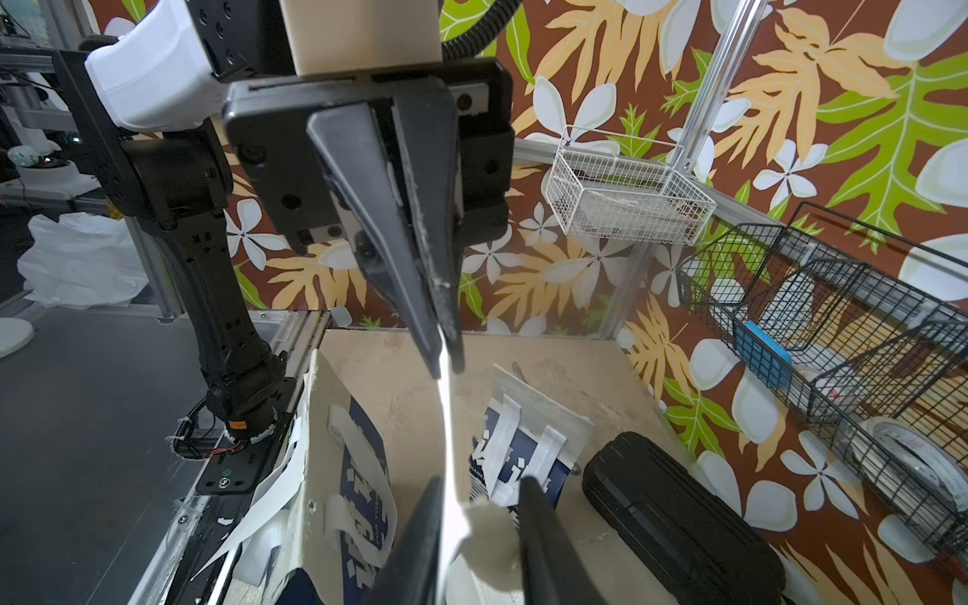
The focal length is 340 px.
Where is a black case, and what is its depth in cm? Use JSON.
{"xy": [701, 549], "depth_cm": 44.1}
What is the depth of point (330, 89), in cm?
11.5
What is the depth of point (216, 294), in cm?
39.8
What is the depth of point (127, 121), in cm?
28.8
